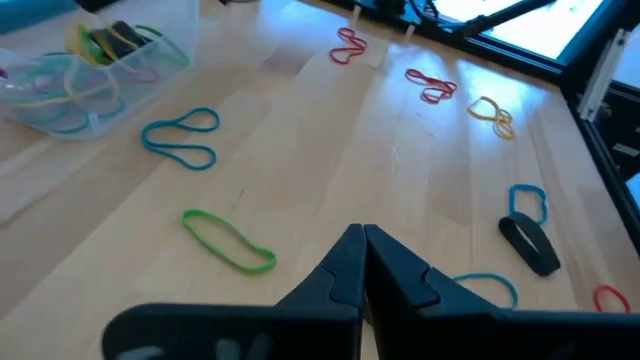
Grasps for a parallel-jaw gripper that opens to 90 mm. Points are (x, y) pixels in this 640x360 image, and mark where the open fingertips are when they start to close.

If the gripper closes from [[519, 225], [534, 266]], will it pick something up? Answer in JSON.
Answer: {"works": false, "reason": "too_narrow"}

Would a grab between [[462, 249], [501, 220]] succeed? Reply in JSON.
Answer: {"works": false, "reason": "finger_hits_object"}

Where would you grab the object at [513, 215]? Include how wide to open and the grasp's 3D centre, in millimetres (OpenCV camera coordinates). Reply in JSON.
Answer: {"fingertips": [[492, 211], [562, 284]], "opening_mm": 84, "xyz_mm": [189, 58, 300]}

